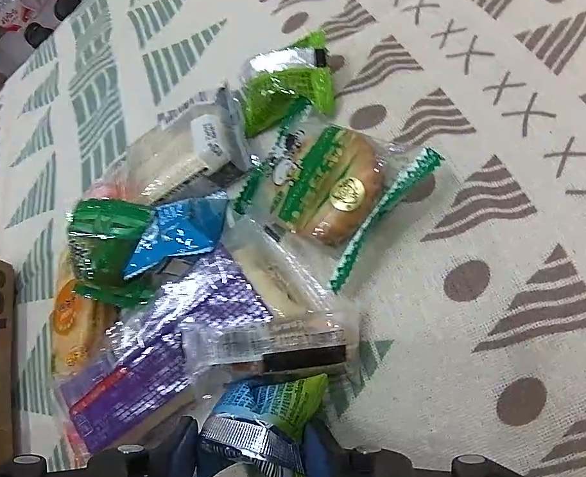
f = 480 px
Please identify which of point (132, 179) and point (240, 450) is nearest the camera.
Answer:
point (240, 450)
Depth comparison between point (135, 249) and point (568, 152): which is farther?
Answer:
point (135, 249)
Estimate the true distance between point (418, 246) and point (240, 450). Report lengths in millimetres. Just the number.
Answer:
98
